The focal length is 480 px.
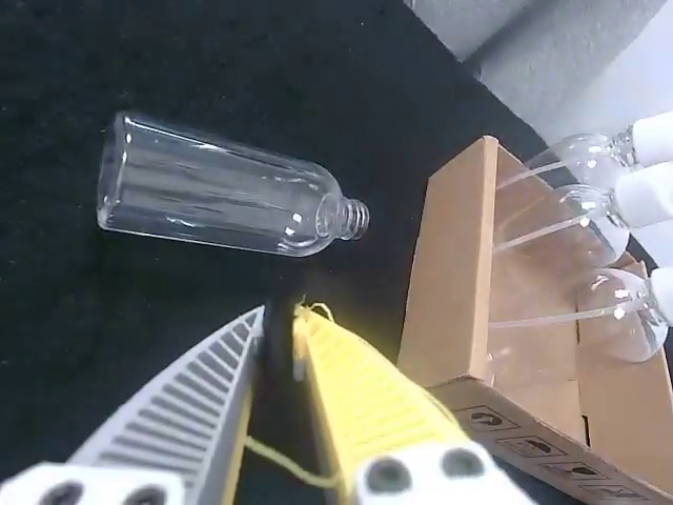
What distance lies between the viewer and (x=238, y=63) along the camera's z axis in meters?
0.27

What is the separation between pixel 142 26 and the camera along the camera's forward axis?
0.24 metres

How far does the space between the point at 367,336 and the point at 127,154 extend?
0.14 metres

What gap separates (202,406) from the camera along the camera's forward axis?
0.308 feet

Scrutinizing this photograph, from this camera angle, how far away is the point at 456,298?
8.58 inches

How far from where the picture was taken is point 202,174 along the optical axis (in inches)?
7.12

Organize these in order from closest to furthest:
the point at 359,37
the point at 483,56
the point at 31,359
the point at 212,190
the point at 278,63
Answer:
the point at 31,359
the point at 212,190
the point at 278,63
the point at 359,37
the point at 483,56

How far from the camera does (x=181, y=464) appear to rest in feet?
0.26

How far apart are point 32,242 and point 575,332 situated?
1.056ft

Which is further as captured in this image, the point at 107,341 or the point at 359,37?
the point at 359,37

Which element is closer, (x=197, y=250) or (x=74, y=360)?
(x=74, y=360)

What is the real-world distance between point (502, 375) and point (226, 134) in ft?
0.65

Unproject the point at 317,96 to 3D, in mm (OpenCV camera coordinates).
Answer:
(-5, -91, 290)

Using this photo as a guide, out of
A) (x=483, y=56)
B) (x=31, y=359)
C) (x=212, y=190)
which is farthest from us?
(x=483, y=56)

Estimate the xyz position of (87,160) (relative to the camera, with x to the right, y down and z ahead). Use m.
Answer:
(-0.097, -0.035, 0.195)

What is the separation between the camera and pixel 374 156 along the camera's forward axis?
0.970ft

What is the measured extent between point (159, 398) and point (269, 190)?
0.12 metres

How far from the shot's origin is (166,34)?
24.7 centimetres

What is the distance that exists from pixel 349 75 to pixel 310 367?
0.818 ft

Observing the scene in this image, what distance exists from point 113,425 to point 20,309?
100 millimetres

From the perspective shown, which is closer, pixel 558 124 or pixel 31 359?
pixel 31 359

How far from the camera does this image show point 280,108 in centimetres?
26.9

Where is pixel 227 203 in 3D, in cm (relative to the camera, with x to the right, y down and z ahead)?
(-3.9, -1.7, 18.8)
